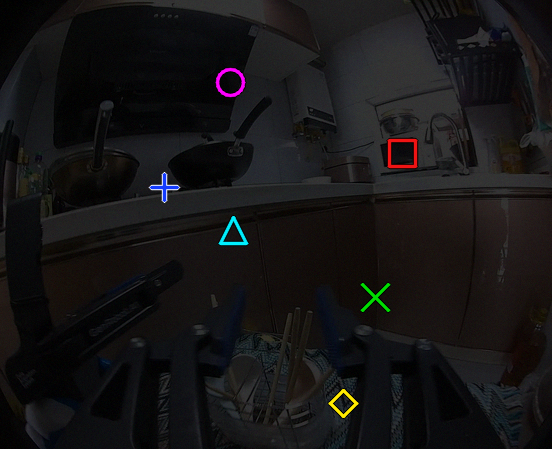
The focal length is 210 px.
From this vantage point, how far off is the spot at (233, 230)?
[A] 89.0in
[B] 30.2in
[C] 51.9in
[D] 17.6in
[D] 17.6in
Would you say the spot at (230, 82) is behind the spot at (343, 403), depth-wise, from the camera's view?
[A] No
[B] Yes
[B] Yes
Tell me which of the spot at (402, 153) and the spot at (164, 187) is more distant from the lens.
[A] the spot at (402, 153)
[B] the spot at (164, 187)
[A] the spot at (402, 153)
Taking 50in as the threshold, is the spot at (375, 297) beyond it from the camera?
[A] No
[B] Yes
[A] No
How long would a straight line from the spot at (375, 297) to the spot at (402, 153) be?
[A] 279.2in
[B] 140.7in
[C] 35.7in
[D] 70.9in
[C] 35.7in
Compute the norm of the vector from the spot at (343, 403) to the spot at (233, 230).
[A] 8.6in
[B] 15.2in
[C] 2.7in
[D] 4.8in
[B] 15.2in
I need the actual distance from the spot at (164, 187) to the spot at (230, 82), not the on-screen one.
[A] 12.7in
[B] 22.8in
[B] 22.8in
